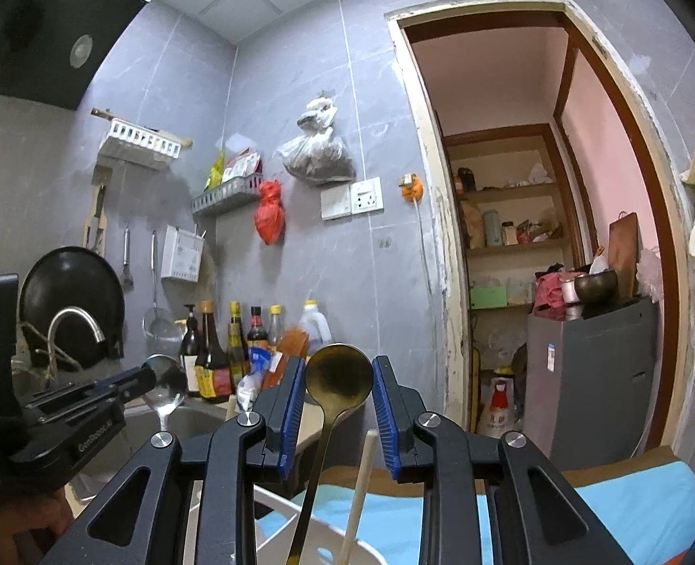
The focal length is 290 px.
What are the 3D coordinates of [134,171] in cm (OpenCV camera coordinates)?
(-65.5, -35.1, 67.3)

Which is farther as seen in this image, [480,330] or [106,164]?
[480,330]

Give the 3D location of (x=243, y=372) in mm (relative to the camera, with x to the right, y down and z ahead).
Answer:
(-293, 253, 757)

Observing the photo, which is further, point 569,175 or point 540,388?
point 569,175

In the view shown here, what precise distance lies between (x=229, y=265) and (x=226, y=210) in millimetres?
194

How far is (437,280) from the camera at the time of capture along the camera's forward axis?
2.144 ft

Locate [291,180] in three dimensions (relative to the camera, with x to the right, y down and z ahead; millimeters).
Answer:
(-170, -313, 841)

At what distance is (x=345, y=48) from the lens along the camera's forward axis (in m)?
0.783

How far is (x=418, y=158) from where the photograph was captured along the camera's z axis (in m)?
0.677

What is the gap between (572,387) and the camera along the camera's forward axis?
2.438 feet

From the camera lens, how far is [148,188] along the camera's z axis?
728 mm

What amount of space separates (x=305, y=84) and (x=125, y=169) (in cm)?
66.4

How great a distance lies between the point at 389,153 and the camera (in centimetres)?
70.9

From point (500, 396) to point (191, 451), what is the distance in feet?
5.473

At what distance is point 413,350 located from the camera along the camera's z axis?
66.6 cm

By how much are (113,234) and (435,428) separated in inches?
35.09

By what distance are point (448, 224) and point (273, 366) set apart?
0.537 meters

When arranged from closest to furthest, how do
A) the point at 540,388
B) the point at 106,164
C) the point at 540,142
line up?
1. the point at 106,164
2. the point at 540,388
3. the point at 540,142

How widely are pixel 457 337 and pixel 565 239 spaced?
5.146ft

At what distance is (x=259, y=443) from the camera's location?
7.1cm

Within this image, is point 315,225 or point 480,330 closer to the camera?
point 315,225

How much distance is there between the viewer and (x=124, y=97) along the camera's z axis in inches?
23.50

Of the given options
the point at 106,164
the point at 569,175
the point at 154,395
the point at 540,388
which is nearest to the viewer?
the point at 154,395
